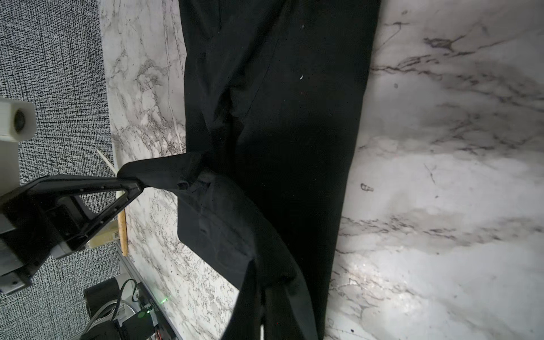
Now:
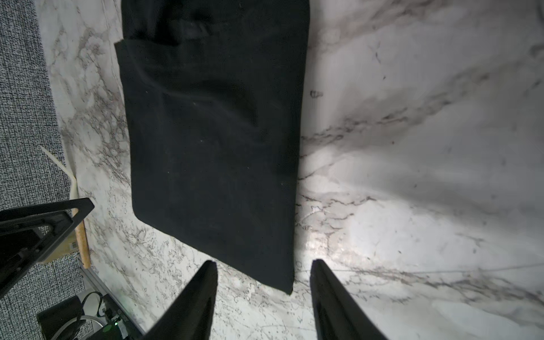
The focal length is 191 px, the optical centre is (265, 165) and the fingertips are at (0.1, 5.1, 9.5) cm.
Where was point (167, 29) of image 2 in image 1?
[229, 101]
